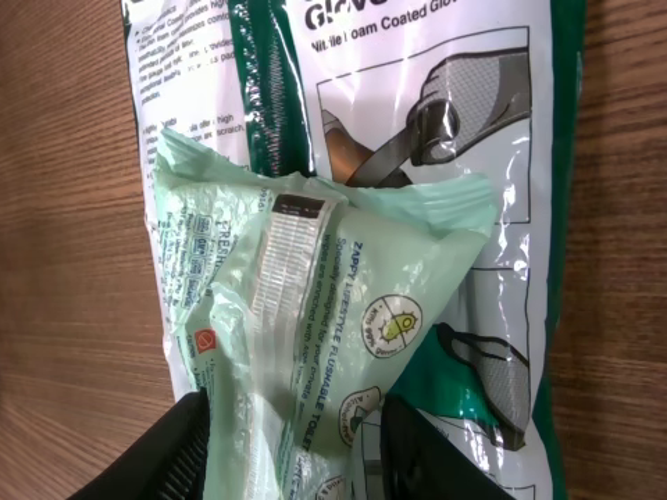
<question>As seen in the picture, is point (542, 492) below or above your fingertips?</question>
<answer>below</answer>
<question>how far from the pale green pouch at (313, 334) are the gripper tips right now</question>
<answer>20 mm</answer>
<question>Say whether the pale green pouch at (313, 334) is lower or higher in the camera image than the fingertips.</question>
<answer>higher</answer>
